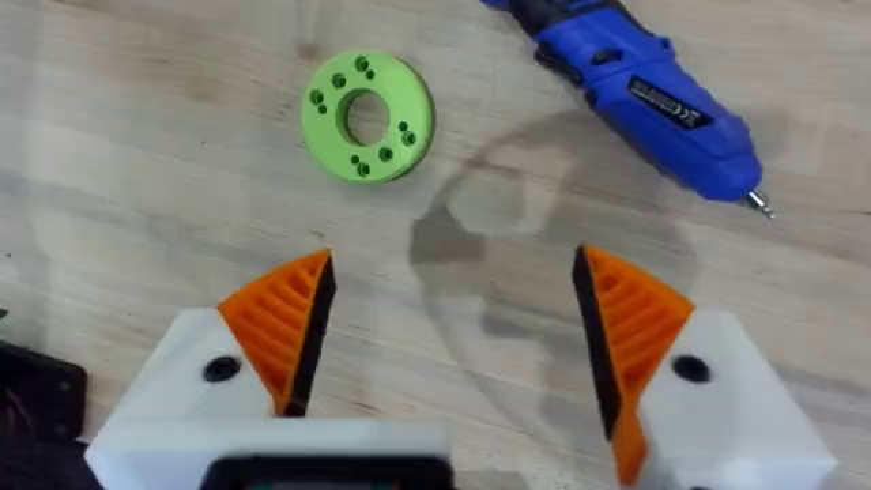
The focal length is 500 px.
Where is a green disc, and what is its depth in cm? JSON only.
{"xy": [361, 72], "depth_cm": 32.9}
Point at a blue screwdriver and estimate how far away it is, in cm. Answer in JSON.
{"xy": [615, 60], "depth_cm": 28.6}
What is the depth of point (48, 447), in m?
0.434
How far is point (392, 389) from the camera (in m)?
0.385
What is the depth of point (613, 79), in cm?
28.7
